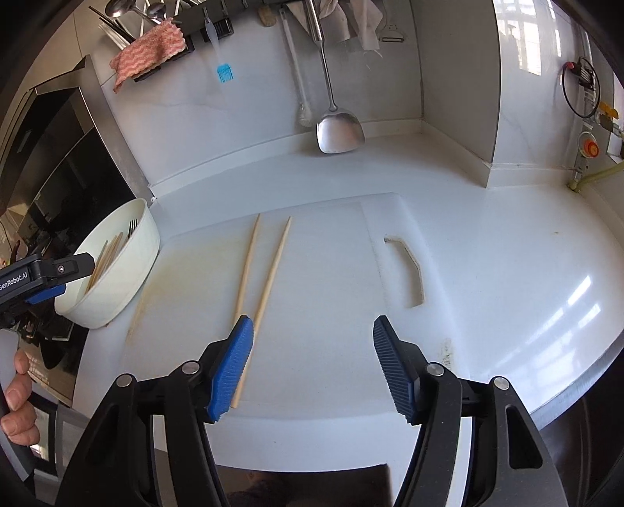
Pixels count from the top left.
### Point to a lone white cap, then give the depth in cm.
I can't spot any lone white cap.

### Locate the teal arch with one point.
I can't spot any teal arch.

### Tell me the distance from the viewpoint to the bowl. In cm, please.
Looking through the camera, the bowl is about 28.3 cm away.

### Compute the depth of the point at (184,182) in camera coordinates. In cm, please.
The point at (184,182) has a depth from the camera of 54.0 cm.

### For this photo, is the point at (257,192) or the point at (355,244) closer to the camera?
In the comparison between the point at (257,192) and the point at (355,244), the closer to the camera is the point at (355,244).

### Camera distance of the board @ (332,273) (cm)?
The photo places the board @ (332,273) at a depth of 24.8 cm.

